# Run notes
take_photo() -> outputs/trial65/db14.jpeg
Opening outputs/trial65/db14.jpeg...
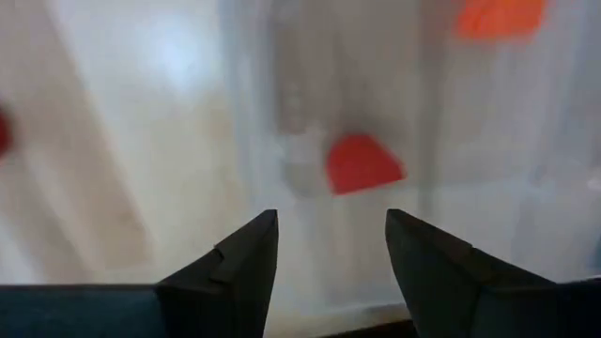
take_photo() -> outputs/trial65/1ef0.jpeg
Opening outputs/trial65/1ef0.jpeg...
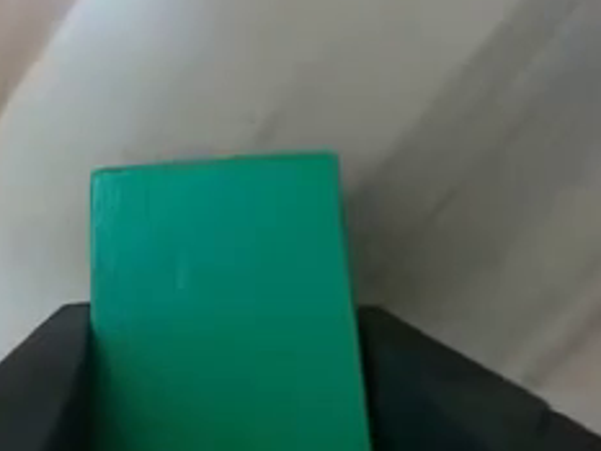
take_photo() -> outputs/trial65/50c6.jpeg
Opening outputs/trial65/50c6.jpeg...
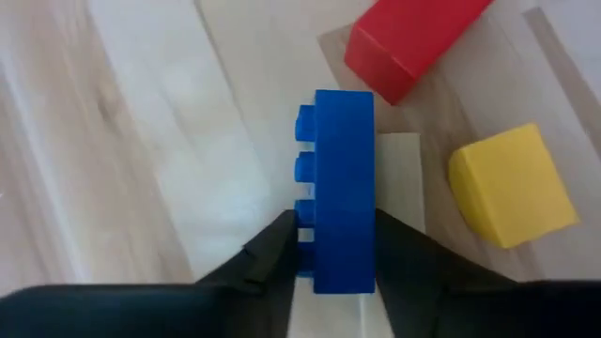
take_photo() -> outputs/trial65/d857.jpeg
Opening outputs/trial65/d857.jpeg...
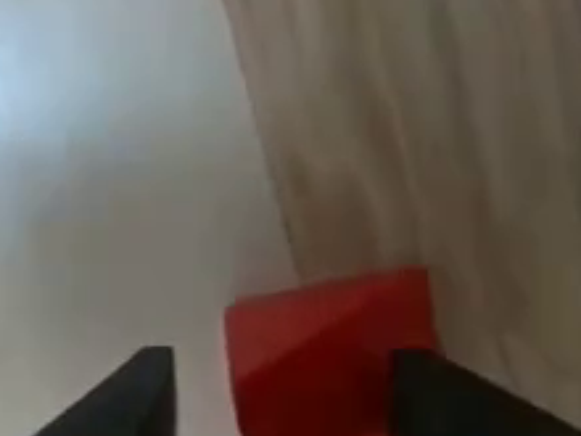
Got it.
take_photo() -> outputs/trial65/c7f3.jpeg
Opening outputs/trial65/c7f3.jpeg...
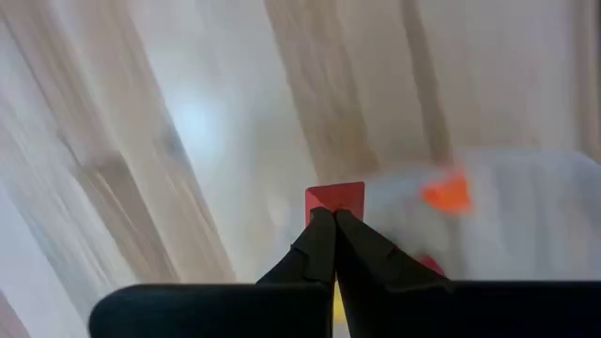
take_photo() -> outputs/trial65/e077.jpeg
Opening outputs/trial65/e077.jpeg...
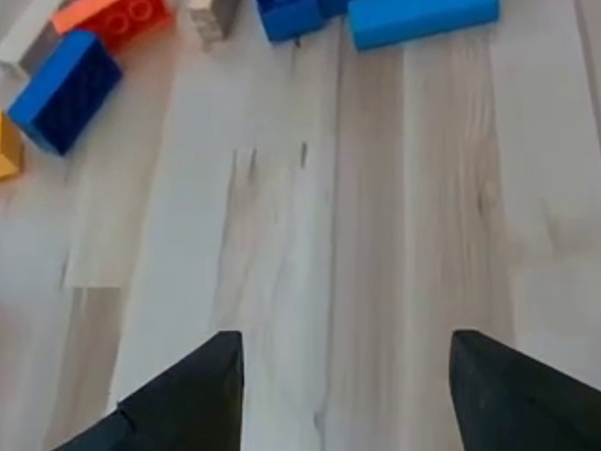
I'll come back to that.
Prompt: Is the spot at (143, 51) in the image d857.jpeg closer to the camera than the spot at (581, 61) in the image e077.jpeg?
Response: Yes

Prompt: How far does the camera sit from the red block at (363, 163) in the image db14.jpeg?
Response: 18.9 cm

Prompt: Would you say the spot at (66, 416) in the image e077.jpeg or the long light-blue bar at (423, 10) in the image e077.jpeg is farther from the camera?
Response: The long light-blue bar at (423, 10) in the image e077.jpeg

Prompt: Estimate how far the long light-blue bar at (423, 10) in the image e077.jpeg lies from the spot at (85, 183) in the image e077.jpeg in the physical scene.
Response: 20.2 cm

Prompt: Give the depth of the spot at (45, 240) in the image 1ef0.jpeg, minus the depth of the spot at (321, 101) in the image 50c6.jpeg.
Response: 2.5 cm

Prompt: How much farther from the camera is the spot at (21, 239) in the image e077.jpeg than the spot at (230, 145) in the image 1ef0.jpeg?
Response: 21.0 cm

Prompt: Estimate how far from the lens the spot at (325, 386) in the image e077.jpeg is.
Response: 25.2 cm

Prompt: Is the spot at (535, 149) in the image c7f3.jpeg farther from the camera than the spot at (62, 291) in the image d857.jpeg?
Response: Yes

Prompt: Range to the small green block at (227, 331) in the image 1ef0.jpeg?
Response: 9.2 cm

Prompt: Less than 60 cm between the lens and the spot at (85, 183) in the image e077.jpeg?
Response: Yes

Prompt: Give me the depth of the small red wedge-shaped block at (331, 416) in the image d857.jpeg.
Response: 10.4 cm

